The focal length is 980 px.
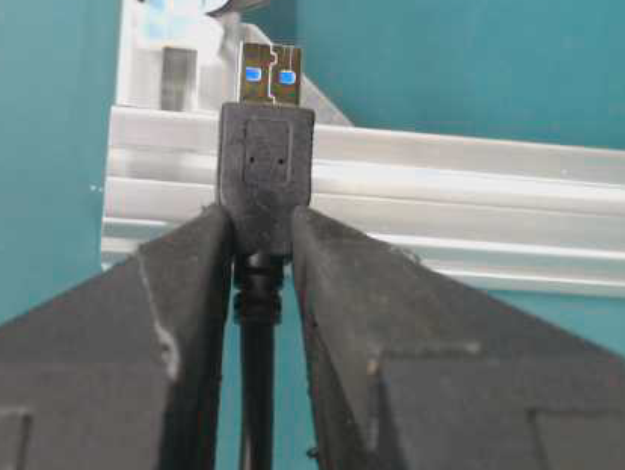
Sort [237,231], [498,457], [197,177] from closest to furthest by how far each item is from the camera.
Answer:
1. [498,457]
2. [237,231]
3. [197,177]

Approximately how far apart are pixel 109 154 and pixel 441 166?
8.1 centimetres

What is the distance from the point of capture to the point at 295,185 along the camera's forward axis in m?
0.161

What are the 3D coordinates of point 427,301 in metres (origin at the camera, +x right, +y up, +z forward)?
(0.011, -0.007, 0.098)

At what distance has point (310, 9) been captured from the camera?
0.950ft

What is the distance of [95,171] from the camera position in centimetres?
25.5

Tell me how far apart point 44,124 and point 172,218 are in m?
0.057

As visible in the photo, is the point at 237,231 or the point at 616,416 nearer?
the point at 616,416

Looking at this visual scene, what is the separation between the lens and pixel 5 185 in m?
0.248

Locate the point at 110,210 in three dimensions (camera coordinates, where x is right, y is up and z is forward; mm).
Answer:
(-47, 6, 225)

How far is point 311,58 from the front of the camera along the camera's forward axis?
0.283 metres

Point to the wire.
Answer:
[255, 435]

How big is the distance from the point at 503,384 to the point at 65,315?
0.041 metres

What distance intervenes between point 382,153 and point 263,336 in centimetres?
9.3

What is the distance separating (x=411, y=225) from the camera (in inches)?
9.35

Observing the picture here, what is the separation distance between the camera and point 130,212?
0.737 ft

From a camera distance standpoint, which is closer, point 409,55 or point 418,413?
point 418,413

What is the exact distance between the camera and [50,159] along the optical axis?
253 mm
